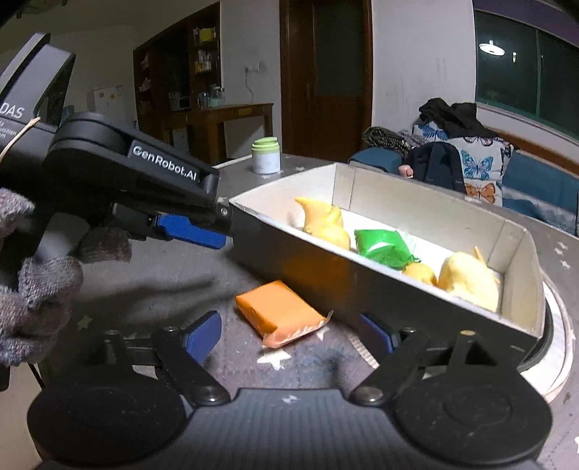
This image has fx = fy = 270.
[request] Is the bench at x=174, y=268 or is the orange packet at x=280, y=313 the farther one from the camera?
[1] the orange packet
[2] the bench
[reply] 2
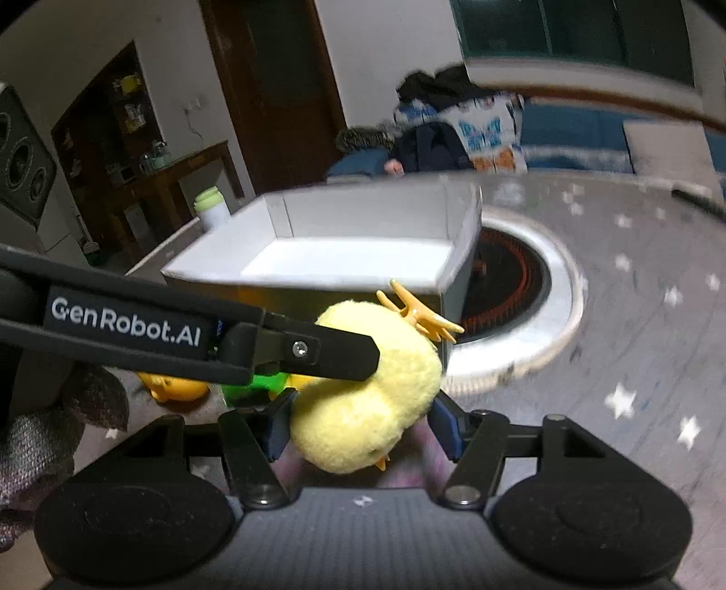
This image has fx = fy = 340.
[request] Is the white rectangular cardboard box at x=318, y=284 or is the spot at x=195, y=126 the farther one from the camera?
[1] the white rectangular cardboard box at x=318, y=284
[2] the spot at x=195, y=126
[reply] 2
